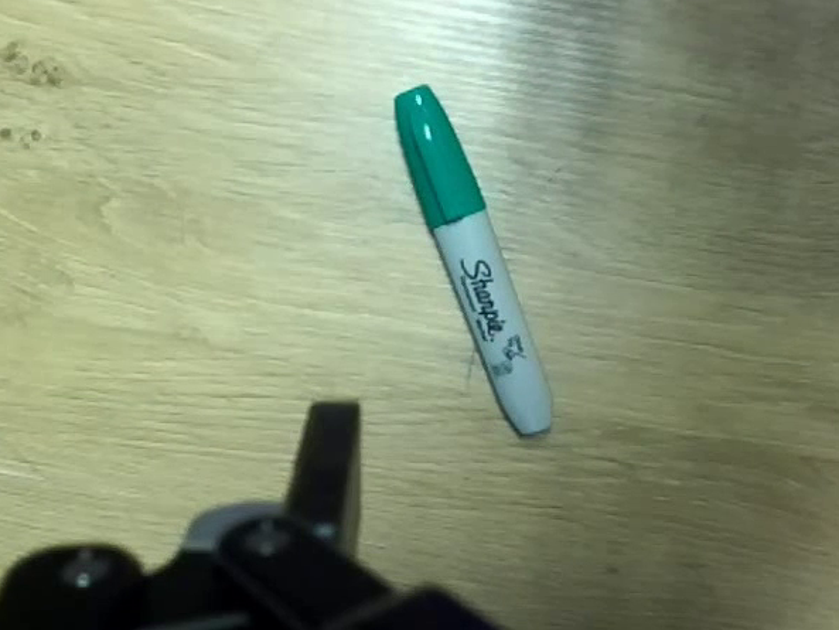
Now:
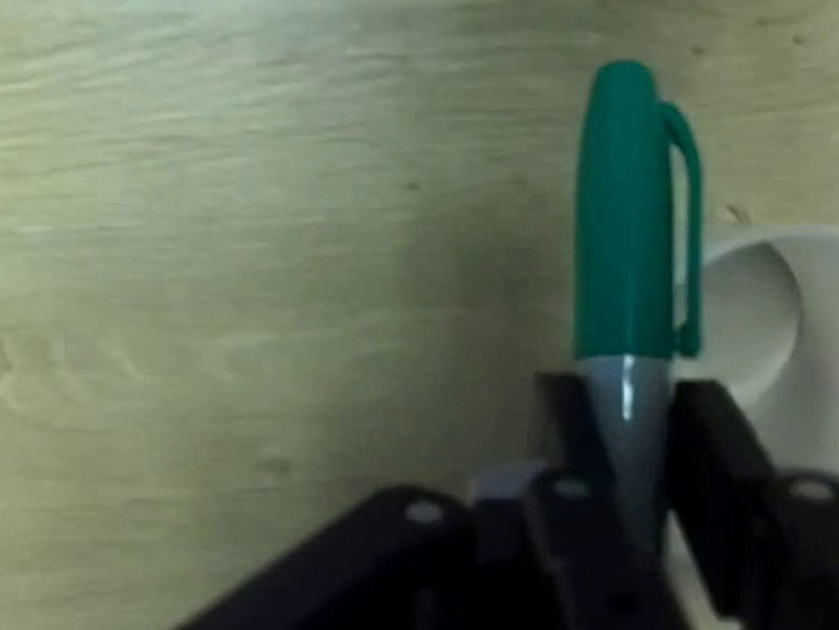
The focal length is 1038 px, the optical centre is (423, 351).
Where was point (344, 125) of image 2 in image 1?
[568, 505]
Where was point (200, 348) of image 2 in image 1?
out of view
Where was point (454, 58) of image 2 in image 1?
[672, 474]
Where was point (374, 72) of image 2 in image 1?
[602, 470]
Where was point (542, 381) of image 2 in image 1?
moved
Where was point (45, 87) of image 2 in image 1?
hidden
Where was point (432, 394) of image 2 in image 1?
out of view
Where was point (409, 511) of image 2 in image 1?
on the gripper
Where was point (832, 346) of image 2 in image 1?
out of view
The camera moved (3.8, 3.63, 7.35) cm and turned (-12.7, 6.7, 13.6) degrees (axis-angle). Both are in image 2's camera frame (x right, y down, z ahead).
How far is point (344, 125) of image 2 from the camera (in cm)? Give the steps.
Match in image 1: (568, 505)
Lens distortion: small
With the camera's turn undone = (568, 505) rotated by (12.7, -6.7, -13.6) degrees = (450, 252)
Parallax in y = 252 - 125 = 127 px
Pixels from centre = 252 - 351 = -99 px
Depth = (focal length * move down - pixels from centre * move ahead) / parallax = (1038 * 3.63 - (-99) * 7.35) / 127 = (3767.94 - (-727.65)) / 127 = 4495.59 / 127 = 35.4 cm
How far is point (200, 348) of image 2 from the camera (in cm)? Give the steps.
Match in image 1: out of view, so can't triangulate
Depth: about 37.5 cm
